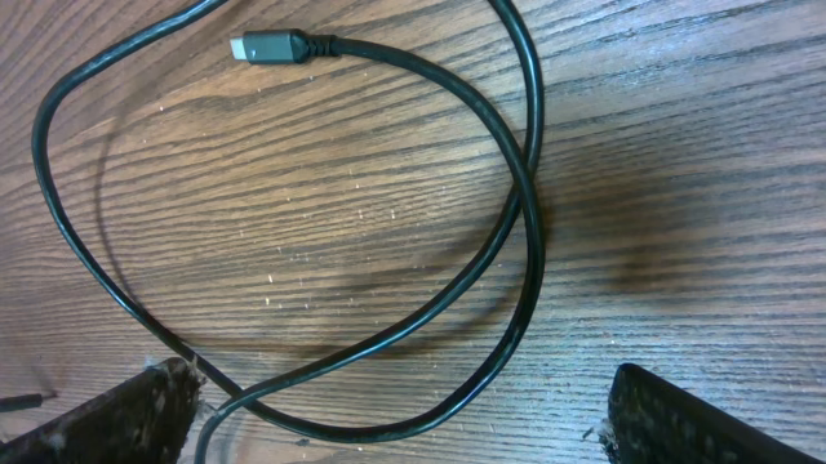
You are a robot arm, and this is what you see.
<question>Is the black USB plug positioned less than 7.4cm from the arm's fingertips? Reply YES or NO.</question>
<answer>NO</answer>
